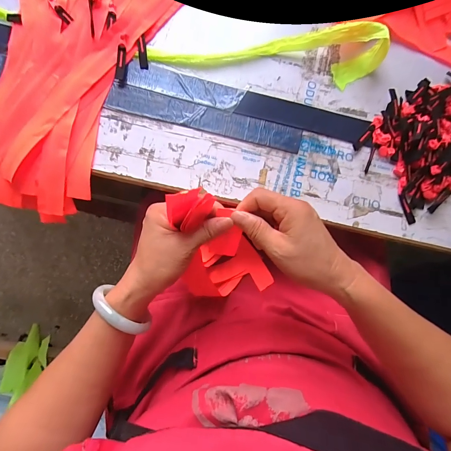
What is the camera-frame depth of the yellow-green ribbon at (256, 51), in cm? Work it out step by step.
Edge pixels: (148, 61), (388, 29)
Actual span across the view ≈ 34.0 cm
Span in the image = √((388 − 148)² + (61 − 29)²) = 242 px
Focal length ≈ 270 px
Distance = focal length × actual span / span in the image = 270 × 34.0 / 242 = 37.9 cm
